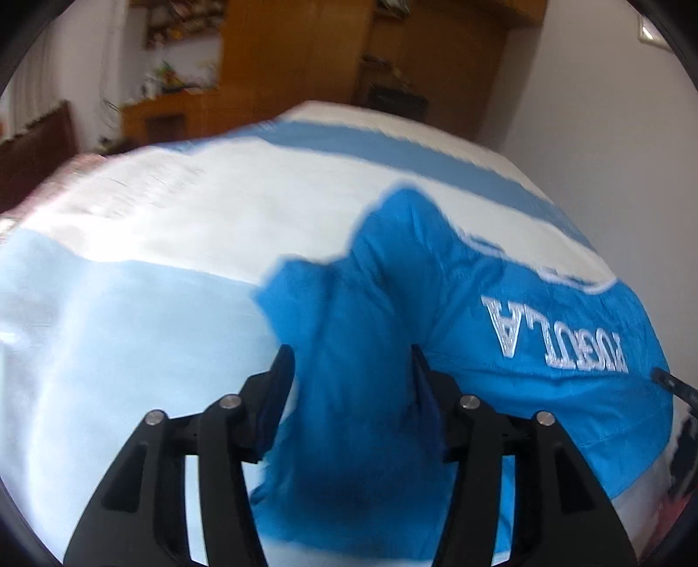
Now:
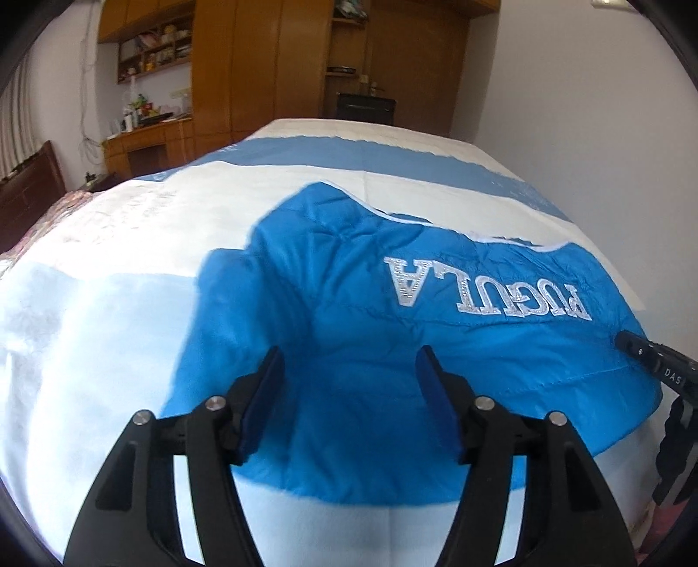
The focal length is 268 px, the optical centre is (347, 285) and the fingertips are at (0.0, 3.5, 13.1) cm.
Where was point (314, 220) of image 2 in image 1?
[422, 243]
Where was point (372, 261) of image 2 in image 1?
[472, 301]
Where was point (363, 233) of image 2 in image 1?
[460, 264]
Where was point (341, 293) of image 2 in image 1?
[450, 339]
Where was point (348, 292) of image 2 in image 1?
[458, 339]
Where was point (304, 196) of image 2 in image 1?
[408, 208]
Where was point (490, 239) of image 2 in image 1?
[550, 277]
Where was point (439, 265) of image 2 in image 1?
[528, 311]
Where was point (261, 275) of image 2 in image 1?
[392, 315]
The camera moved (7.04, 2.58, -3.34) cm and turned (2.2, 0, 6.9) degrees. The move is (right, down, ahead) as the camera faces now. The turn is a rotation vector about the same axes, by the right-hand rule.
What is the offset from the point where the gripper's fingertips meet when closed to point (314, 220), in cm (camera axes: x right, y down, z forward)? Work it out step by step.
Match in image 1: (422, 243)
Lens distortion: small
With the camera's turn undone = (422, 243) rotated by (-2.2, 0, -6.9) degrees = (417, 245)
Parallax in x = 417 - 314 = 103 px
Pixels from centre = 417 - 347 = 70 px
Depth = (focal length * move right - pixels from centre * move ahead) / parallax = (268 * 7.04 - 70 * (-3.34)) / 103 = (1886.72 - (-233.8)) / 103 = 2120.52 / 103 = 20.6 cm
Right of the camera = (x - centre x) * depth / focal length = (314 - 347) * 20.6 / 268 = -2.5 cm
Down from the camera = (y - centre y) * depth / focal length = (220 - 285) * 20.6 / 268 = -5.0 cm
From the fingertips = (right, down, depth) - fingertips = (-2.5, -5.0, 20.6) - (0.0, 3.5, 13.1) = (-2.5, -8.5, 7.5) cm
Is that point where the fingertips would close? no
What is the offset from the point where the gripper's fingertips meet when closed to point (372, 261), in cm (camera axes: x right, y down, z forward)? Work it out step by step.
Match in image 1: (472, 301)
Lens distortion: too large to triangulate
Depth by eye ≈ 20.2 cm
Right of the camera = (x - centre x) * depth / focal length = (372 - 347) * 20.2 / 268 = 1.9 cm
Down from the camera = (y - centre y) * depth / focal length = (261 - 285) * 20.2 / 268 = -1.8 cm
From the fingertips = (right, down, depth) - fingertips = (1.9, -1.8, 20.2) - (0.0, 3.5, 13.1) = (1.9, -5.3, 7.1) cm
Is that point where the fingertips would close? no
